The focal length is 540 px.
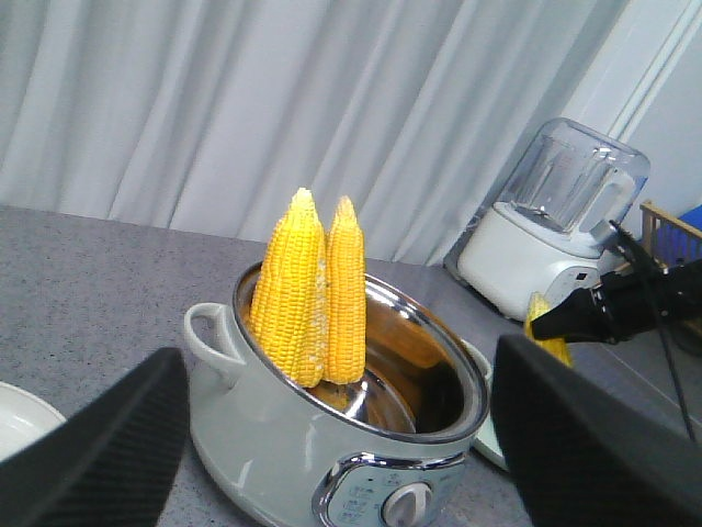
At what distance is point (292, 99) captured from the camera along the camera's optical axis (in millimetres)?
763

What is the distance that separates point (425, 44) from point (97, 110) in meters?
0.48

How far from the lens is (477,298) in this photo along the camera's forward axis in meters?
1.05

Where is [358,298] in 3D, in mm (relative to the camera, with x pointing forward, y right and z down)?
(525, 20, 55)

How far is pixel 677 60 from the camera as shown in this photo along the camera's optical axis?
1.11 m

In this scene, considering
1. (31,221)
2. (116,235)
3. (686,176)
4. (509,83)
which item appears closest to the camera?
(31,221)

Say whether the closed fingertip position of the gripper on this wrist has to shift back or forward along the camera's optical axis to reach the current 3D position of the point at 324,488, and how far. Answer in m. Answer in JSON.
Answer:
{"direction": "forward", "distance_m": 0.251}

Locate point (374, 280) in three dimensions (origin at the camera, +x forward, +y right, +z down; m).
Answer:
(0.578, 0.040, 0.042)

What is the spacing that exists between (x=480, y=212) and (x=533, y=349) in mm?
983

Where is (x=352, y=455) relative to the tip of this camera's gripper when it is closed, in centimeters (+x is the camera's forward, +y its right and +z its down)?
(24.8, 1.0, 11.5)

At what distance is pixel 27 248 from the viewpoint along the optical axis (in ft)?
1.98

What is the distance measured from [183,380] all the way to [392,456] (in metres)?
0.29

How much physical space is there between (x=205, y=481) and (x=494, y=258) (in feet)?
2.33

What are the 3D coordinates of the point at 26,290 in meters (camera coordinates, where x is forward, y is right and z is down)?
(0.544, -0.310, 0.049)

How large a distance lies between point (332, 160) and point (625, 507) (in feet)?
2.59

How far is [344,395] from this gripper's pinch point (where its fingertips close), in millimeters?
441

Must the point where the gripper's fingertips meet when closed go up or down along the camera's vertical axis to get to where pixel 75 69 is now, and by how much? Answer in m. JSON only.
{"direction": "up", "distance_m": 0.226}

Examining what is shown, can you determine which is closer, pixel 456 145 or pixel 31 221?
pixel 31 221

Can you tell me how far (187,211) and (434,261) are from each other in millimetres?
524

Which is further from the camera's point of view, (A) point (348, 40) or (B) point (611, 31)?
(B) point (611, 31)

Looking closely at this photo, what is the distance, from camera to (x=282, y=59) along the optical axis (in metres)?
0.72

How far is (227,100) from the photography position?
0.72m

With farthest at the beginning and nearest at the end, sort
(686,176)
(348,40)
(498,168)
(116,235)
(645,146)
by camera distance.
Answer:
(686,176) → (645,146) → (498,168) → (348,40) → (116,235)

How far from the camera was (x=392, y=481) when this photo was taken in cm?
37.4

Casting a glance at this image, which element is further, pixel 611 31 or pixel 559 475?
pixel 611 31

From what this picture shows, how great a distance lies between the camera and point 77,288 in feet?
1.90

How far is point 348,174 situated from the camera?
35.49 inches
